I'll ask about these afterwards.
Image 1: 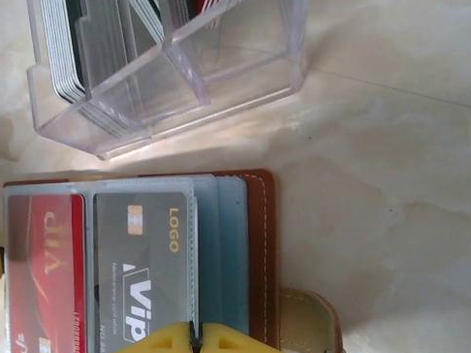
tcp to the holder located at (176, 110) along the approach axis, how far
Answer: 3.0 in
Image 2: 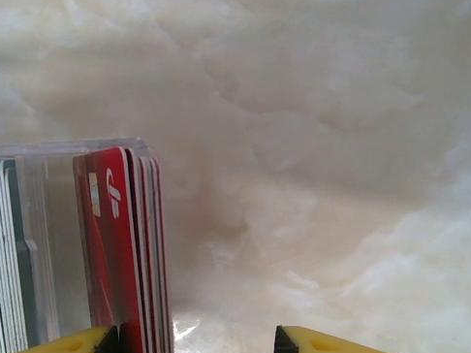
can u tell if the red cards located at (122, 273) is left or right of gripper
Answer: left
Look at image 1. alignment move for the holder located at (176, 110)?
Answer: left: 0.3 in, up: 1.6 in
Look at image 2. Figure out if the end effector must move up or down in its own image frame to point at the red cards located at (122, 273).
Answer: up
